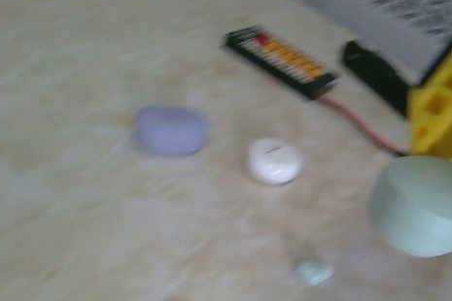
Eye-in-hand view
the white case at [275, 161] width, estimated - 1.9 in
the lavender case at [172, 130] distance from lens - 12.2 in
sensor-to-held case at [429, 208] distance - 5.3 in
